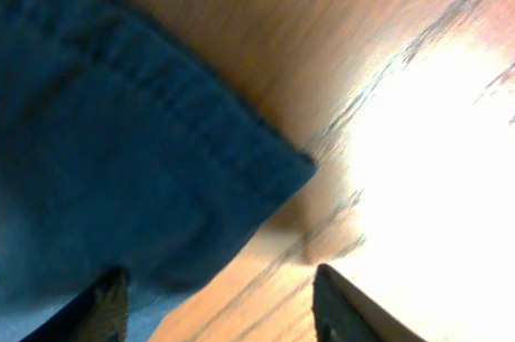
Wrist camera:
The fingertips will meet the cloth at pixel <71, 160> after a gripper-frame move of 0.041 m to the left, 0.030 m up and 0.019 m forward.
